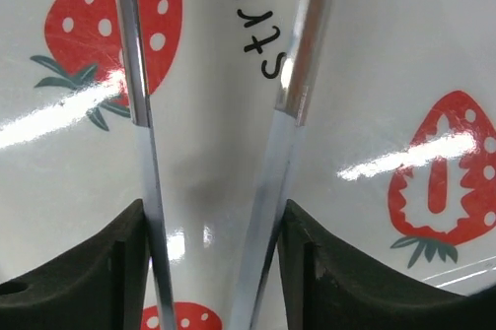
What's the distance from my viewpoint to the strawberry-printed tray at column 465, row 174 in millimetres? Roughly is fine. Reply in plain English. The strawberry-printed tray at column 465, row 174 sits about 157mm away.
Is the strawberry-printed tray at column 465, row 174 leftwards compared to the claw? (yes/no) no
